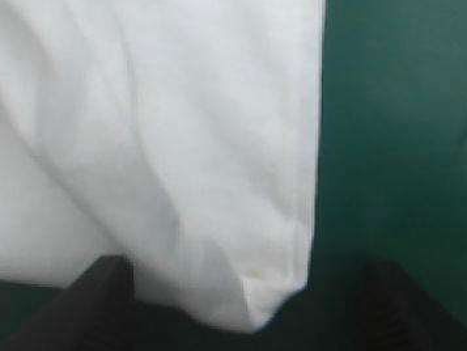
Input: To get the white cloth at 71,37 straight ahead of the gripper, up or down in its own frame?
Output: Up.
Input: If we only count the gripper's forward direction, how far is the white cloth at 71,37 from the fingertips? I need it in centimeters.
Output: Approx. 0.9 centimeters.
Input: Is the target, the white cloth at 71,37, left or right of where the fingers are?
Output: Left.
